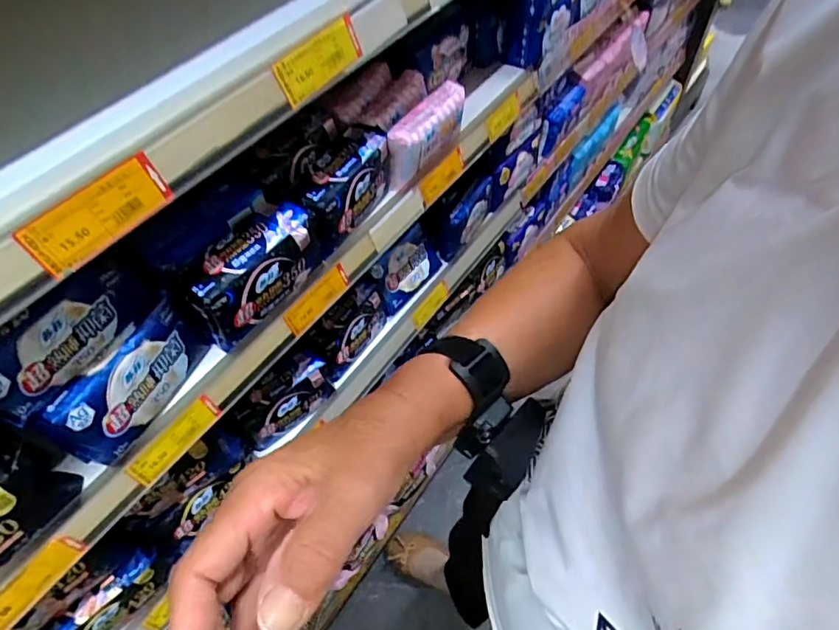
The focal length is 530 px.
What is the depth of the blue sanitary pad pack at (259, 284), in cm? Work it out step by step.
Edge pixels: (198, 316), (311, 214)
Real size ≈ 16.4 cm
Apparent size = √((311 - 198)² + (316 - 214)²) = 152 px
Depth = focal length × real size / apparent size = 530 × 16.4 / 152 = 57.2 cm
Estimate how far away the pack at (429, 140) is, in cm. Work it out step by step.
Edge pixels: (465, 92), (390, 168)
Real size ≈ 13.6 cm
Apparent size = √((465 - 390)² + (168 - 92)²) = 107 px
Depth = focal length × real size / apparent size = 530 × 13.6 / 107 = 67.4 cm
